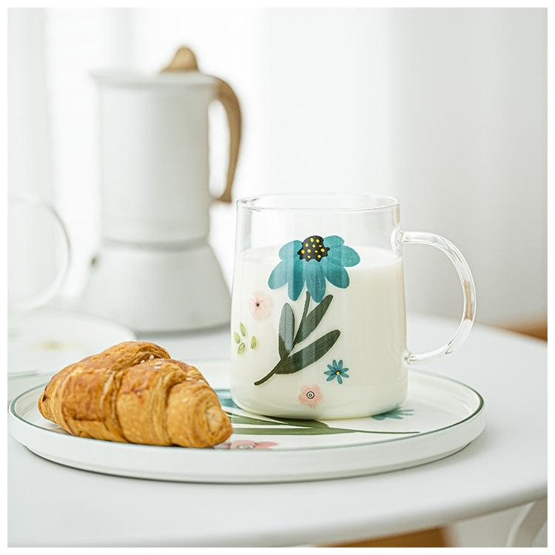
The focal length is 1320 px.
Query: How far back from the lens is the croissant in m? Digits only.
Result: 0.635
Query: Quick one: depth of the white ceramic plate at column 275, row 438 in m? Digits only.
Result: 0.661
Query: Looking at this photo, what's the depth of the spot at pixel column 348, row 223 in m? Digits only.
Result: 0.688
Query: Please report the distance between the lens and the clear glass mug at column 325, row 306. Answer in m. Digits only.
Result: 0.676
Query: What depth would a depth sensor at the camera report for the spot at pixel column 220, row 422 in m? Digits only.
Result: 0.637
